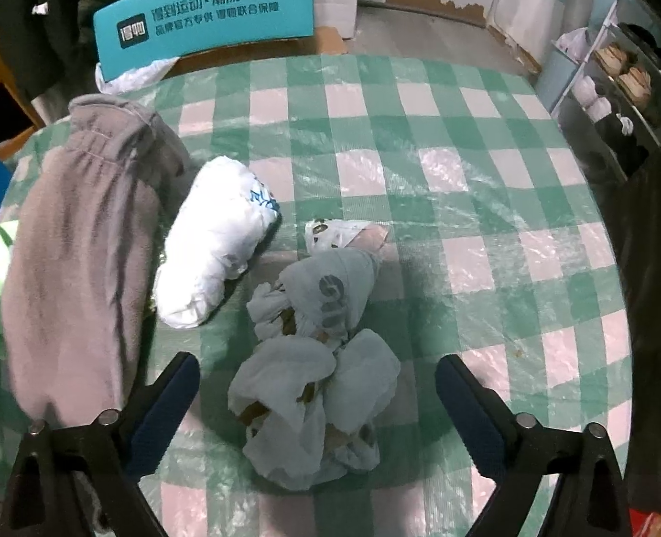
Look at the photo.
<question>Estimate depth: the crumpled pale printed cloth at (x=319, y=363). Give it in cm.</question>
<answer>11.2cm</answer>
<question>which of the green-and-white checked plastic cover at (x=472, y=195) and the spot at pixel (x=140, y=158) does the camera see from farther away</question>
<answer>the green-and-white checked plastic cover at (x=472, y=195)</answer>
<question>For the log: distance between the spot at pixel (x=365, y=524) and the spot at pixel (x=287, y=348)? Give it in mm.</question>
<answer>109mm</answer>
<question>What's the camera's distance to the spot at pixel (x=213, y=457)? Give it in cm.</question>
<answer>12.7cm</answer>
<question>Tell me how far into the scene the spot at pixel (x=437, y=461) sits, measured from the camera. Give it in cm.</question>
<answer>12.9cm</answer>
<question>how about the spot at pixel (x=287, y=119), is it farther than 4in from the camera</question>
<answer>yep</answer>
